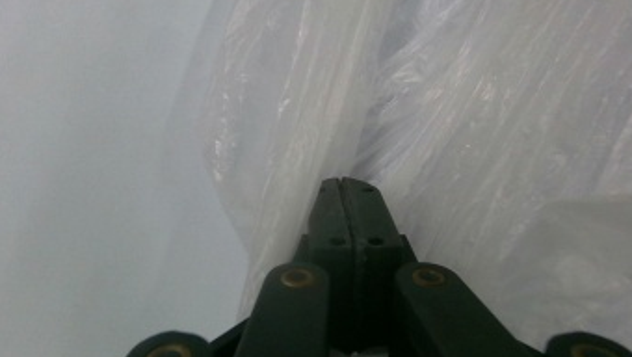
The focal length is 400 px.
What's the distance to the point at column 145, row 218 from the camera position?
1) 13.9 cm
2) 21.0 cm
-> 1
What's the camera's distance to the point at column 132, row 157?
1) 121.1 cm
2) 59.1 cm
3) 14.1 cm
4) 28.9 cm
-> 3
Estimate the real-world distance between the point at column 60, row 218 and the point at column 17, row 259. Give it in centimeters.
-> 2.1 cm.
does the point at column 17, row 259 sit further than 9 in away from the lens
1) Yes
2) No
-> 2
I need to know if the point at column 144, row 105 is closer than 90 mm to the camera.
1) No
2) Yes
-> 1
